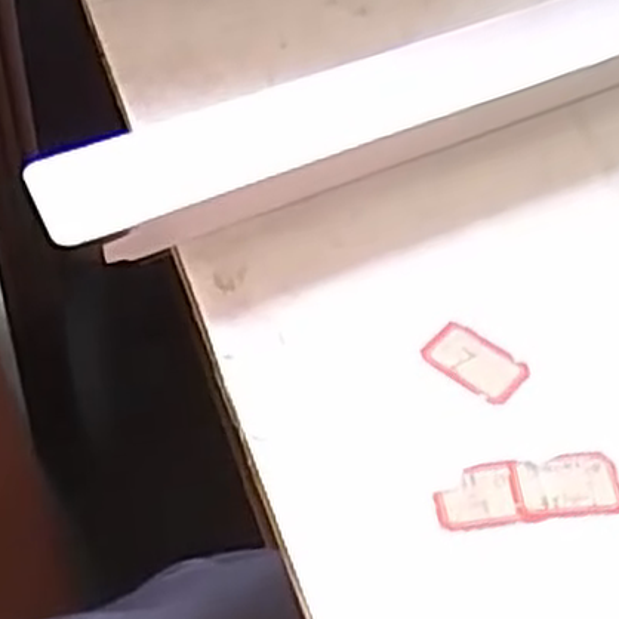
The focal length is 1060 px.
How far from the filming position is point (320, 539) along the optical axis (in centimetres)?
34.2

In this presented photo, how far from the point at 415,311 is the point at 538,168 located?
94 millimetres

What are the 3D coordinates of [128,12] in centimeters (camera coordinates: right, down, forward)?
(-9.0, -14.7, 52.1)

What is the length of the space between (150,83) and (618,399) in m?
0.257

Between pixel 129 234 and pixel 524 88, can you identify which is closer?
pixel 129 234

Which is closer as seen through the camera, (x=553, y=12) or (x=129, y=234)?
(x=129, y=234)

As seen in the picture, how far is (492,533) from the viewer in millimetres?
341

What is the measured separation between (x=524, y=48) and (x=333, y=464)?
0.216m

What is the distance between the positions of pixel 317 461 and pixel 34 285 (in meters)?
0.753

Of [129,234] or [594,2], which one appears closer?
[129,234]

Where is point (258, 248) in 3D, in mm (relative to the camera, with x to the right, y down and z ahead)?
(-20, -25, 425)

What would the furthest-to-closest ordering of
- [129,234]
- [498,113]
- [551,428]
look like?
[498,113]
[129,234]
[551,428]

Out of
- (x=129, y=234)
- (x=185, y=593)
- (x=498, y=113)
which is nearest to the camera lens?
(x=129, y=234)

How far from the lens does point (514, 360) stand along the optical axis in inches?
15.05

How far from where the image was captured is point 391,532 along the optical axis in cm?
34.2

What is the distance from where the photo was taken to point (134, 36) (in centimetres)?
50.8

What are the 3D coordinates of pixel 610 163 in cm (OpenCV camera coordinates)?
(12.8, -6.2, 44.7)

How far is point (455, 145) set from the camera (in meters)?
0.450

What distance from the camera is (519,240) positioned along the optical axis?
0.414 meters

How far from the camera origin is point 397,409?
370 millimetres

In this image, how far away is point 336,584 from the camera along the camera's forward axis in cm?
33.3

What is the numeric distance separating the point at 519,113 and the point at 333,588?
226mm

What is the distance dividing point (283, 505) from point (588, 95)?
0.236 meters
